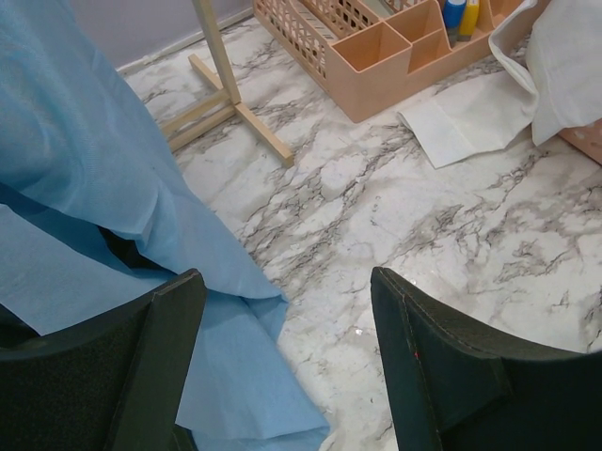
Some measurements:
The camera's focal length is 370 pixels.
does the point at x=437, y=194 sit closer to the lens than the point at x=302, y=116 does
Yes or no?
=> Yes.
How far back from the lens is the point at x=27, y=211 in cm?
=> About 22.2 centimetres.
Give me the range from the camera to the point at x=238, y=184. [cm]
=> About 49.0 centimetres.
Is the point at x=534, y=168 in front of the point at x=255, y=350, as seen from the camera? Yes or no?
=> No.
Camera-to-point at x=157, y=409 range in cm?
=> About 10.0 centimetres.
